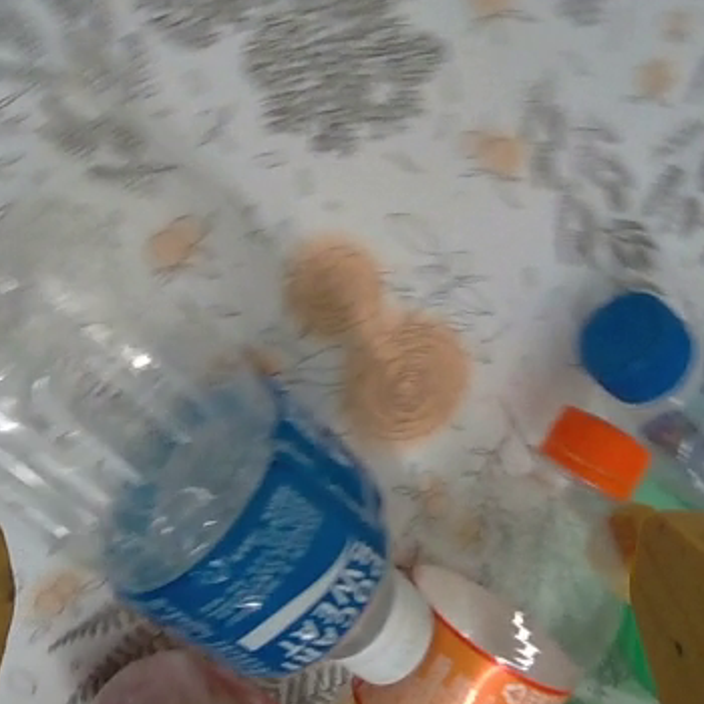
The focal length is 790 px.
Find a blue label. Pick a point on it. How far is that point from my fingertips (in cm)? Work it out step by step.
Where the fingertips would meet: at (321, 554), depth ~ 9.3 cm
Blue label: at (244, 552), depth ~ 17.3 cm
Ahead = object depth - fingertip depth = 17.3 - 9.3 = 8.0 cm
Right of the fingertips ~ -1.5 cm
Down from the fingertips ~ 2.9 cm
Distance = sqrt(ahead**2 + right**2 + down**2) = sqrt(8.0**2 + (-1.5)**2 + 2.9**2) = 8.6 cm
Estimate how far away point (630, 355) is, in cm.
23.8
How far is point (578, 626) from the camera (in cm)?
30.7
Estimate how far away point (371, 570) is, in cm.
19.2
